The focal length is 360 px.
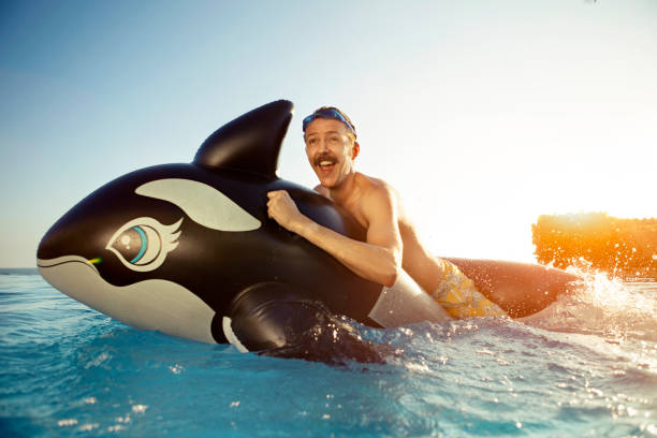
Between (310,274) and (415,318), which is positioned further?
(415,318)

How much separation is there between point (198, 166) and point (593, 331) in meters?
3.55

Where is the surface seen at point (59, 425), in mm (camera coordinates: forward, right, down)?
(1331, -985, 757)

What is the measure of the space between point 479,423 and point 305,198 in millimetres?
1826

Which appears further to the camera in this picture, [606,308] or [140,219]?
[606,308]

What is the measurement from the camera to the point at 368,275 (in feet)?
7.98

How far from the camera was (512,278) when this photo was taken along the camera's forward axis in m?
3.96

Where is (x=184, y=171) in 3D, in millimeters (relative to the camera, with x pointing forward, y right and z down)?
(2613, -1038, -343)

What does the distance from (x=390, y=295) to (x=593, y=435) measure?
1560mm

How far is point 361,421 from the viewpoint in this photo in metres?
1.42

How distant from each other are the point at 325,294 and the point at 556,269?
10.2ft

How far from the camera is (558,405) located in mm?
1620

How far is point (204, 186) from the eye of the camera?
2506 millimetres

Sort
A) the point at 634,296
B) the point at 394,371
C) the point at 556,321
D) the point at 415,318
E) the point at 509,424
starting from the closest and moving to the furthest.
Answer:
the point at 509,424, the point at 394,371, the point at 415,318, the point at 556,321, the point at 634,296

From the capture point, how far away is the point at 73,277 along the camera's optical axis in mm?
2455

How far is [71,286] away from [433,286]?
9.62ft

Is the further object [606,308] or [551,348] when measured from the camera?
[606,308]

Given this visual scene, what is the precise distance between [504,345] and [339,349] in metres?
1.38

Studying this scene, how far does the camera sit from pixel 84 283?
2.45 m

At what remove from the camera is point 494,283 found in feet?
12.9

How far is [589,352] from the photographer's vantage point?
2404 millimetres

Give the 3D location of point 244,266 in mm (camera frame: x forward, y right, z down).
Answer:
(2350, -545, 309)

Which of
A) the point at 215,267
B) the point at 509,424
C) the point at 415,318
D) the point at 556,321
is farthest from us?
the point at 556,321
